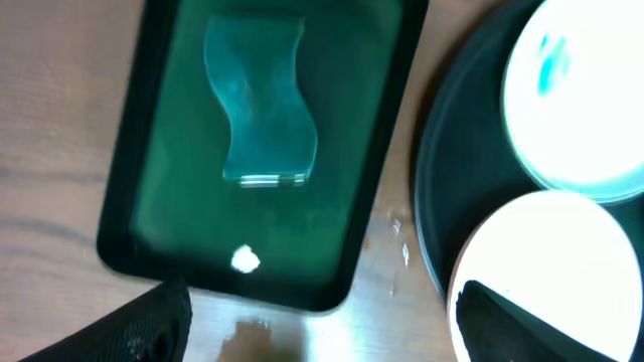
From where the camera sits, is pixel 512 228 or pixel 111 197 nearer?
pixel 111 197

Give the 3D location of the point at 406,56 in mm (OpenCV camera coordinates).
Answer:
(62, -98, 255)

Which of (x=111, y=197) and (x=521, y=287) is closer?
(x=111, y=197)

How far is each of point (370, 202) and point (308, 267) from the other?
0.08 m

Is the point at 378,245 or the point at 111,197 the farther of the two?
the point at 378,245

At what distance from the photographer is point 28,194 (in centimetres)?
25.3

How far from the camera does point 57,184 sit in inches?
10.01

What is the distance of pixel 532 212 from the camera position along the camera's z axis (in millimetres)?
279

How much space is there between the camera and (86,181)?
0.26 meters

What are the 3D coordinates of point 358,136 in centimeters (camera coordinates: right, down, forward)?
(2.6, -3.8, 26.8)

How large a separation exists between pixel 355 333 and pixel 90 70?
30.7 cm

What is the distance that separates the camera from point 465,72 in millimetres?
269

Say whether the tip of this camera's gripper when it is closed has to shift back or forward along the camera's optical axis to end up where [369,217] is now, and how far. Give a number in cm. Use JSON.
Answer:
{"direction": "forward", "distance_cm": 16.4}

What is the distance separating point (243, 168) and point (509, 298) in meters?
0.25

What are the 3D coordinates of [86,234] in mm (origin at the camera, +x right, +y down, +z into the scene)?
(-195, 43, 261)

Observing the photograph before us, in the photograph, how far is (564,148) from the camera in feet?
0.93

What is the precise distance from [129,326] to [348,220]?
21.8cm

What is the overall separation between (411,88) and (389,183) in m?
0.08

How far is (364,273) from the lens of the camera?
289 millimetres

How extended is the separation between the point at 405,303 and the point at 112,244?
247 mm

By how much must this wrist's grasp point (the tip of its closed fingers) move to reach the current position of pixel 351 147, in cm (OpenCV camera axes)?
(2.1, -6.2, 17.4)

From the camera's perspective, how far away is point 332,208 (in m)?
0.28

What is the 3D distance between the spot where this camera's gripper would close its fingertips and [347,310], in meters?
0.21

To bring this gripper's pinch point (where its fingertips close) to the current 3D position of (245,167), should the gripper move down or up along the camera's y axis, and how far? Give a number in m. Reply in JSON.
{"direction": "up", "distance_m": 0.045}

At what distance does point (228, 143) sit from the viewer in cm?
26.0
